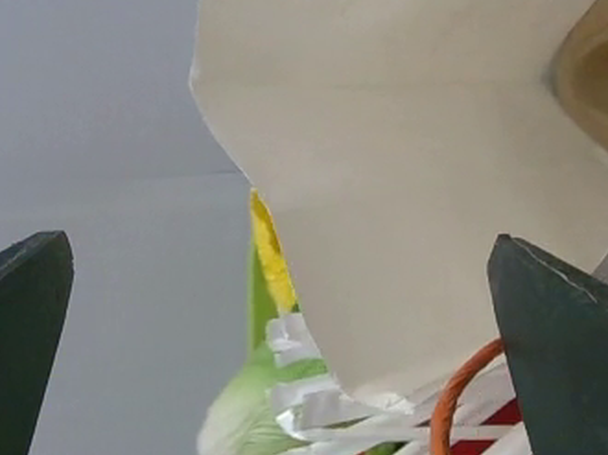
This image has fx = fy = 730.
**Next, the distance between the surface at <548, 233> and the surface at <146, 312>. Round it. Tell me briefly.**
Going straight from the surface at <548, 233> to the surface at <146, 312> covers 20 inches.

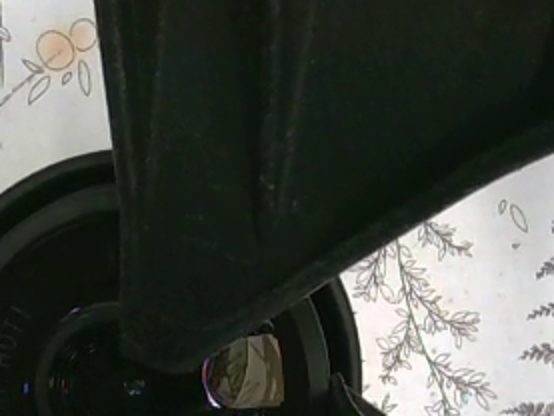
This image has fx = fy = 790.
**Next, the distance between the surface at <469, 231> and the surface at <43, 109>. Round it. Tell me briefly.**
Going straight from the surface at <469, 231> to the surface at <43, 109> covers 5 inches.

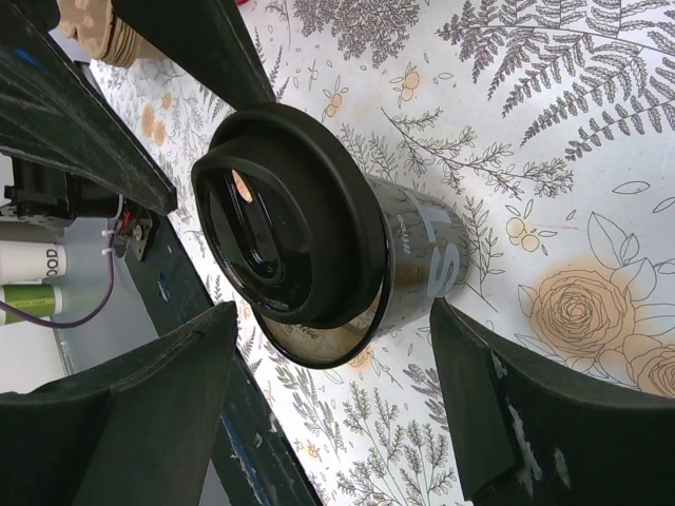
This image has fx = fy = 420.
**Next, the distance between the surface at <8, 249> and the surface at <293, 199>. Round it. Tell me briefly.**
Going straight from the surface at <8, 249> to the surface at <293, 199> covers 34 inches.

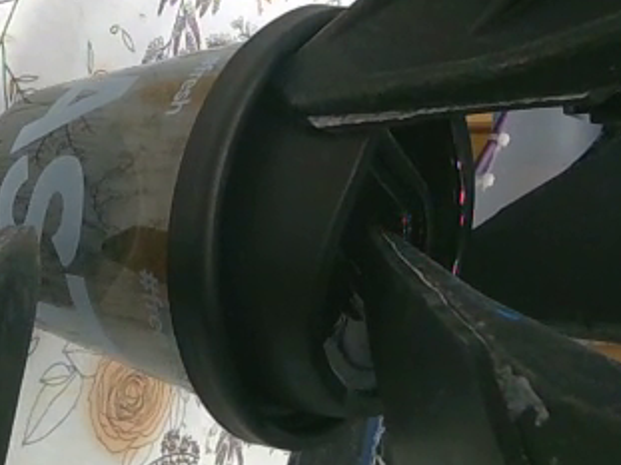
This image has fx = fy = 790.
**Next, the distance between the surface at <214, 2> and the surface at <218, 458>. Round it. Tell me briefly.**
Going straight from the surface at <214, 2> to the surface at <218, 458> covers 7 inches.

